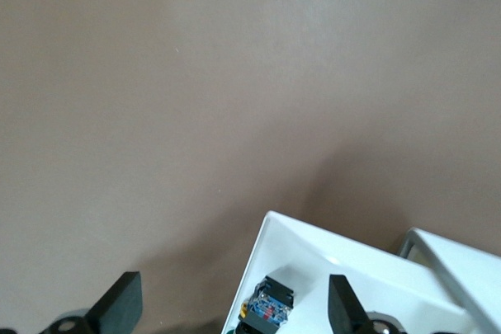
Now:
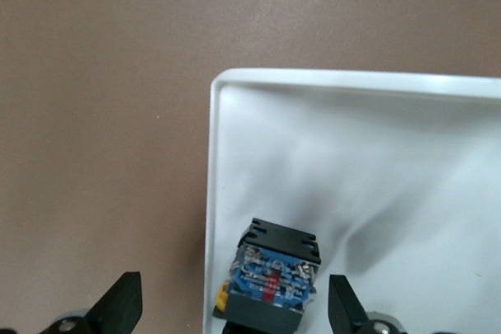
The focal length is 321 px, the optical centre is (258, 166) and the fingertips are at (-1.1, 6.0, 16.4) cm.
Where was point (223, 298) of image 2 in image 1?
[244, 311]
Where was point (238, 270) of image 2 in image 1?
[256, 302]
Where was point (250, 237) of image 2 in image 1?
[264, 288]
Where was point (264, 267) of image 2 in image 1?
[268, 304]
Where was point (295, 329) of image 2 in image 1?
[273, 333]
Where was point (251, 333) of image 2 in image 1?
[253, 330]
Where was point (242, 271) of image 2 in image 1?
[257, 303]
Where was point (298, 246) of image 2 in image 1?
[284, 297]
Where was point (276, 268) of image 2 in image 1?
[273, 306]
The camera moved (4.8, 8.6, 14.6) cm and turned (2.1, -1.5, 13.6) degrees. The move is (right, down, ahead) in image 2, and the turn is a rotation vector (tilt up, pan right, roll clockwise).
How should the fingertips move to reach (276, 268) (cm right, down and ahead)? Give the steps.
In image 1: (273, 306)
Lens distortion: small
Corrected for the turn = (273, 306) rotated by (-2.1, 1.5, -13.6) degrees = (316, 312)
Disparity in y = 312 - 268 = 44 px
Pixels from centre = 312 - 166 = 146 px
Depth = (focal length × move down - pixels from centre × move ahead) / disparity = (321 × 8.6 - 146 × 14.6) / 44 = (2760.6 - 2131.6) / 44 = 629 / 44 = 14.3 cm
Right of the camera = (x - centre x) × depth / focal length = (276 - 258) × 14.3 / 321 = 0.8 cm
Down from the camera = (y - centre y) × depth / focal length = (268 - 166) × 14.3 / 321 = 4.5 cm
From the fingertips = (right, down, depth) - fingertips = (0.8, 4.5, 14.3) - (-1.1, 6.0, 16.4) = (1.9, -1.5, -2.1) cm
Between the fingers? maybe
